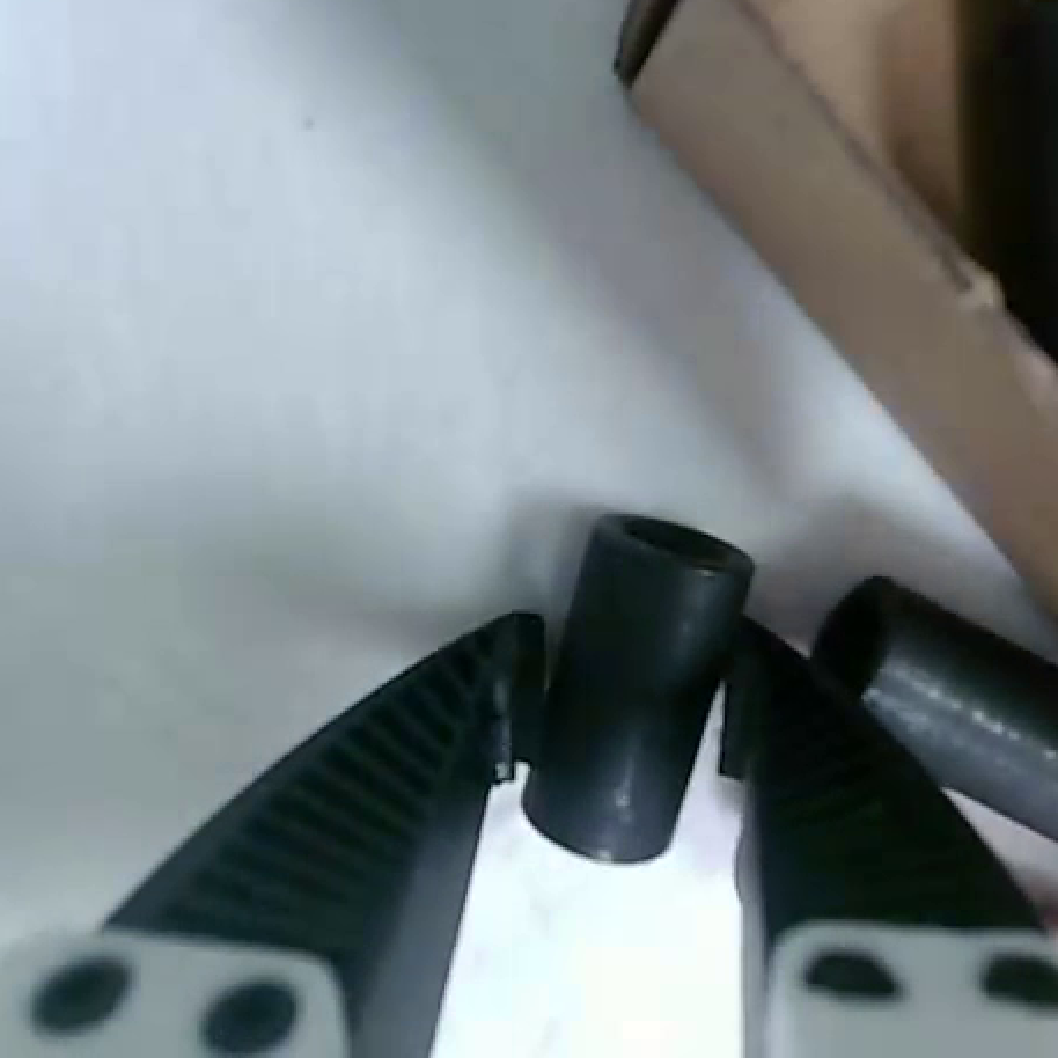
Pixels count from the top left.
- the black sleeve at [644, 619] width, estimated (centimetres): 1.9
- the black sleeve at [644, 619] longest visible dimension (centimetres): 4.4
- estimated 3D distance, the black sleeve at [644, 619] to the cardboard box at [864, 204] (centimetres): 5.1
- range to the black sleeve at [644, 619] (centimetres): 12.1
